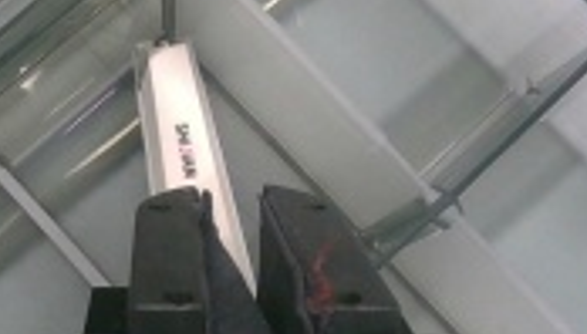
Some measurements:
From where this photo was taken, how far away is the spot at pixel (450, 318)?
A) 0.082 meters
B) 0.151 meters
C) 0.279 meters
B)
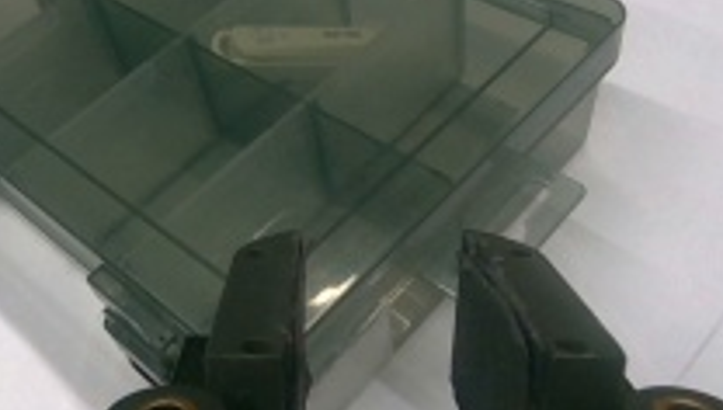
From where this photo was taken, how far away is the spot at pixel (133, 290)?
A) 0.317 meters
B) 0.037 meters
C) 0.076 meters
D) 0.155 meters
D)
